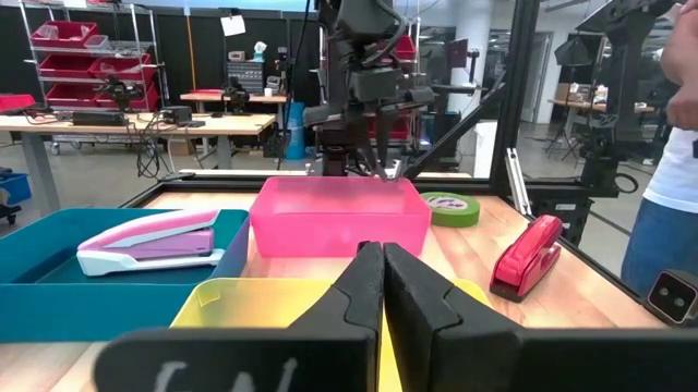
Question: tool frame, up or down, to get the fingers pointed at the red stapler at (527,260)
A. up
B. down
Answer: B.

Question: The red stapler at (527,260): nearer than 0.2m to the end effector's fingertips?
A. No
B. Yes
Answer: A.

